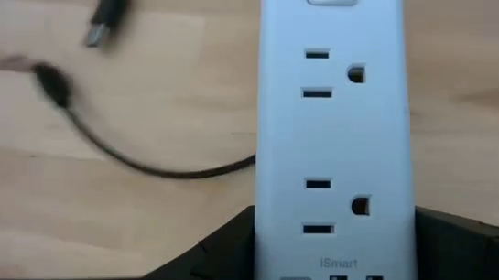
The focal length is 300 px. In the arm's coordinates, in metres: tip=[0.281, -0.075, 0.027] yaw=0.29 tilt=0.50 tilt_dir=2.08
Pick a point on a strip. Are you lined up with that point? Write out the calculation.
Strip: pixel (334, 156)
Where the gripper would land: (322, 216)
Offset right in the image ≈ 0.003 m
Offset up in the image ≈ 0.018 m
Image right, in the arm's axes = (cos(yaw), sin(yaw)) = (cos(0.29), sin(0.29)) = (0.958, 0.286)
Image up, in the arm's axes = (-sin(yaw), cos(yaw)) = (-0.286, 0.958)
Move = offset right × image right + offset up × image up = 0.003 × (0.958, 0.286) + 0.018 × (-0.286, 0.958) = (-0.002, 0.018) m
New position = tip + move = (0.281, -0.075) + (-0.002, 0.018) = (0.279, -0.057) m
Length of the move = √((-0.002)² + 0.018²) = 0.018 m
Lined up (within 0.02 m)? 0.018 < 0.02, so yes
